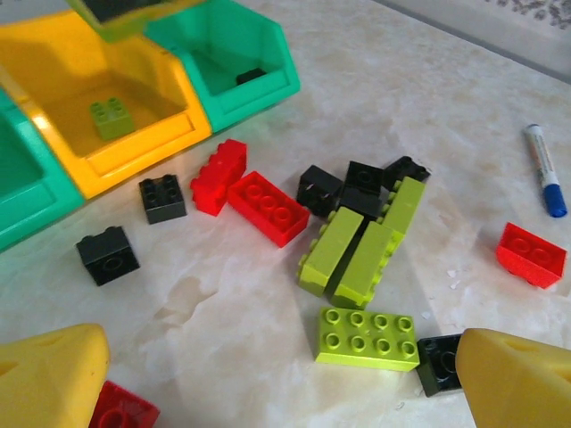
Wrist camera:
[request] Suppose this picture is shown in a mirrored, selfie-style preview. Does the lime green lego located at <355, 338> appear on the left or right side of the red lego located at <526, 254>?
[reply] Right.
[request] Does hugging the left side of the frame give more or less clearance from the orange-yellow bin located at <58, 69> than hugging the right side?
[reply] Less.
[request] If the gripper ignored the item closer to the image's bottom edge, which of the red lego located at <526, 254> or the lime green lego located at <355, 338> would it pick?
[reply] The red lego.
[request] When shrinking the frame from the left edge only, which survives the crop longest, the lime green lego located at <355, 338> or the red lego located at <526, 254>?
[reply] The red lego.
